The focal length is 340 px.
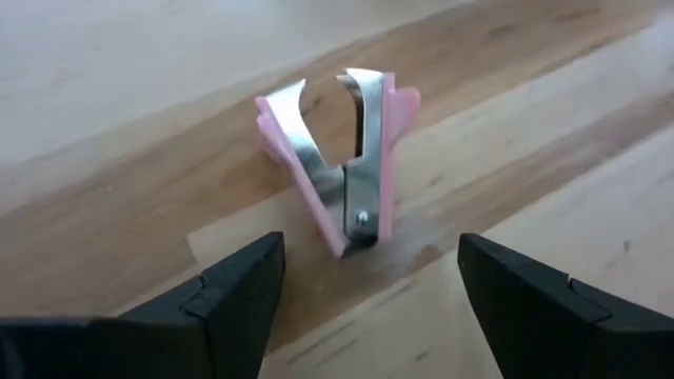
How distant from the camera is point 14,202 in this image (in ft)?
0.319

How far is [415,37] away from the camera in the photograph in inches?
5.20

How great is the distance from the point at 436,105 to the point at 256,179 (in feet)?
0.232

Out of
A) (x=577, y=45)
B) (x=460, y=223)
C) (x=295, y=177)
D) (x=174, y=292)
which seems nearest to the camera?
(x=174, y=292)

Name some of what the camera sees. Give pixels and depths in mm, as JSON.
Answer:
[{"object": "staple remover", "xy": [363, 190], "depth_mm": 100}]

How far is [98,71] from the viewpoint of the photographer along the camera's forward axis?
110 millimetres

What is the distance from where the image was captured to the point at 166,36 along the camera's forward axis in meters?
0.116

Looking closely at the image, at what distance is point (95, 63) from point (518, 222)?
15.3 cm

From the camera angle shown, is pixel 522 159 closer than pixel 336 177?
No

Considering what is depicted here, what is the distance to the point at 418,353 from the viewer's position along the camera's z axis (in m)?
0.105

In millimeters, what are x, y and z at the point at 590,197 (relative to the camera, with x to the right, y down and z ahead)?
(95, 2, 128)

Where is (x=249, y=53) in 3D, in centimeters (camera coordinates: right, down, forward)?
(-3.2, -4.9, 11.9)

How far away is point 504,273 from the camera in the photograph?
0.079 m

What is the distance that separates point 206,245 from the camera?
103 mm

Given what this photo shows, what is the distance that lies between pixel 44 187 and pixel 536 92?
0.570ft

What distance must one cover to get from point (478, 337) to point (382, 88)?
84 millimetres

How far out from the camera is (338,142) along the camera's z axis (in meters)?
0.117

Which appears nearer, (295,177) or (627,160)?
(295,177)
